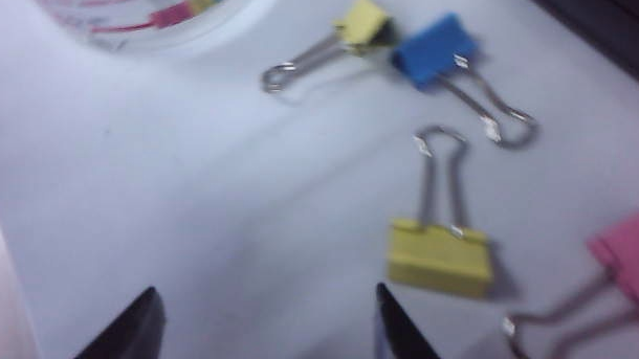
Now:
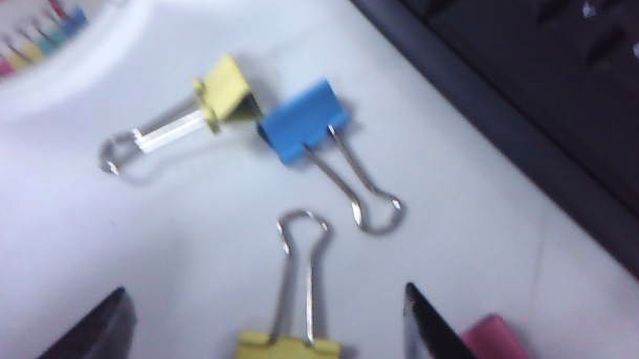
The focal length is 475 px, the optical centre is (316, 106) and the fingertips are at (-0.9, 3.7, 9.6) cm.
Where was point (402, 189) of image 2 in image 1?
[534, 110]
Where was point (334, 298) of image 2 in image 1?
[476, 199]
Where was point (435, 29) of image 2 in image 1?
out of view
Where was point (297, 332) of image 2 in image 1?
[444, 225]
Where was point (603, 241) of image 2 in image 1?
out of view
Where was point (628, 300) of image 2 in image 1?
out of view
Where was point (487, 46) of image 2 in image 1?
out of view
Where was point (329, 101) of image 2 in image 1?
[455, 32]
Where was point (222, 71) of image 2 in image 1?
[359, 7]
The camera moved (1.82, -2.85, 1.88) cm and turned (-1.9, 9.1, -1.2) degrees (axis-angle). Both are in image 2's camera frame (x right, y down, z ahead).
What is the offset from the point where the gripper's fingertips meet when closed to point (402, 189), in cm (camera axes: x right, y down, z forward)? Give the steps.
Match in image 1: (534, 110)
Lens distortion: small
Without the rotation = (534, 110) rotated by (1.9, -9.1, 1.2) degrees = (448, 98)
Shift in y = 98 - 189 = -91 px
Pixels from centre = 98 - 106 = -8 px
Depth = (focal length * move down - pixels from centre * move ahead) / shift = (475 * (-2.85) - (-8) * 1.88) / (-91) = (-1353.75 - (-15.04)) / (-91) = -1338.71 / (-91) = 14.7 cm
Right of the camera = (x - centre x) * depth / focal length = (402 - 316) * 14.7 / 475 = 2.7 cm
Down from the camera = (y - centre y) * depth / focal length = (189 - 106) * 14.7 / 475 = 2.6 cm
Offset = (right, down, depth) - fingertips = (2.7, 2.6, 14.7) - (-0.9, 3.7, 9.6) = (3.6, -1.1, 5.1) cm
If I closed now, would that point be between the fingertips? no
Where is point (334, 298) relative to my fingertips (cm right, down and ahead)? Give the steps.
Match in image 1: (476, 199)
Lens distortion: small
Without the rotation = (476, 199) rotated by (1.9, -9.1, 1.2) degrees = (393, 182)
Shift in y = 182 - 298 = -116 px
Pixels from centre = 182 - 106 = 76 px
Depth = (focal length * move down - pixels from centre * move ahead) / shift = (475 * (-2.85) - 76 * 1.88) / (-116) = (-1353.75 - 142.88) / (-116) = -1496.63 / (-116) = 12.9 cm
Right of the camera = (x - centre x) * depth / focal length = (334 - 316) * 12.9 / 475 = 0.5 cm
Down from the camera = (y - centre y) * depth / focal length = (298 - 106) * 12.9 / 475 = 5.2 cm
Offset = (right, down, depth) - fingertips = (0.5, 5.2, 12.9) - (-0.9, 3.7, 9.6) = (1.4, 1.5, 3.3) cm
If I closed now, would that point be between the fingertips? no
